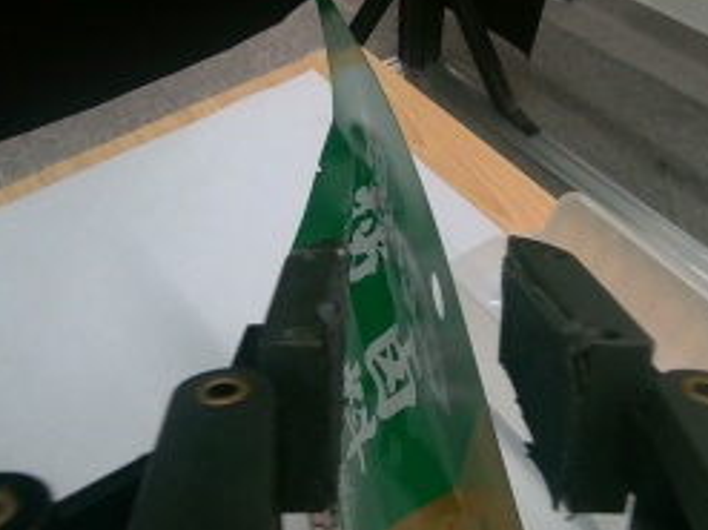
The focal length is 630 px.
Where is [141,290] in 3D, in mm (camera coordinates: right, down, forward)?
(-126, 15, 375)

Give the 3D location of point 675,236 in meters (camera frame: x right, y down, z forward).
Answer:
(0.652, -0.058, 1.242)

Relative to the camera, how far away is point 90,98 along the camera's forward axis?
1.27 m

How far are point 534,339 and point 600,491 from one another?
2.1 cm

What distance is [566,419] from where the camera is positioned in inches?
3.01

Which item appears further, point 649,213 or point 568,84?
point 568,84

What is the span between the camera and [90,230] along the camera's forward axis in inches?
15.91

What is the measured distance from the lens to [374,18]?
1.49 metres

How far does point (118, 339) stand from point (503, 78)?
4.183ft

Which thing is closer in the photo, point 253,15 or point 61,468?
point 61,468

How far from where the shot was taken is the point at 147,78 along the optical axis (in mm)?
1324

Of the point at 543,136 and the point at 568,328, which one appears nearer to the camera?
the point at 568,328

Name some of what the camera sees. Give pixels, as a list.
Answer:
- pouch (396, 342)

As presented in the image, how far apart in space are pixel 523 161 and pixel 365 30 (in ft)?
1.66

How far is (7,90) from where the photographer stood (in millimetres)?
1147

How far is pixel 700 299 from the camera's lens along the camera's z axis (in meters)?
0.25

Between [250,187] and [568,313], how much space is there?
36.5 centimetres

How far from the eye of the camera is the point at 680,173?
135.5 centimetres
